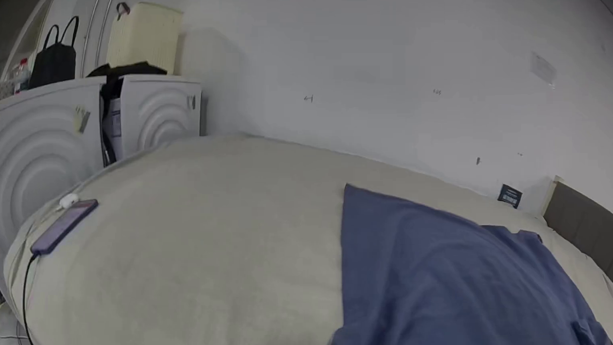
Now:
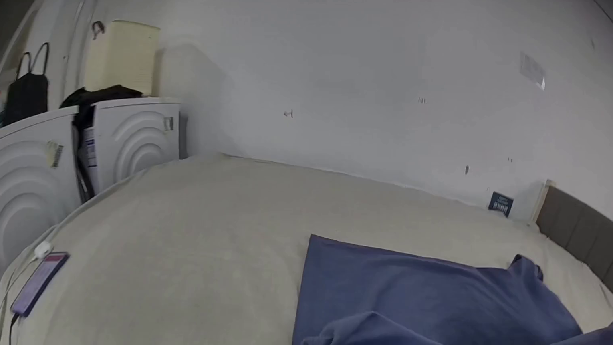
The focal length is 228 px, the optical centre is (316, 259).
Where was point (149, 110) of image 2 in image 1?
[173, 87]
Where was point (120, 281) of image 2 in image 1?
[157, 218]
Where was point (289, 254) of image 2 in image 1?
[324, 204]
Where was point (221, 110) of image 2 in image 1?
[242, 93]
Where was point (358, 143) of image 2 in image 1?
[375, 129]
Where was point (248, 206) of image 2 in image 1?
[278, 170]
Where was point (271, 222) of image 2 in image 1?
[302, 183]
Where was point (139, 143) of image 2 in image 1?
[162, 118]
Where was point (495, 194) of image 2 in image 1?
[504, 187]
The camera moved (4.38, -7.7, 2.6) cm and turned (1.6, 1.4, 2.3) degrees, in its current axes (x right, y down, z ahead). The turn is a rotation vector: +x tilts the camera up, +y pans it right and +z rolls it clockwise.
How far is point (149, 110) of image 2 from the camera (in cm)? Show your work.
In image 1: (173, 87)
Lens distortion: too large to triangulate
Depth by eye ≈ 69.9 cm
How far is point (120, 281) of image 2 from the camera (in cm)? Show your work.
In image 1: (157, 218)
Lens distortion: too large to triangulate
Depth by eye ≈ 25.8 cm
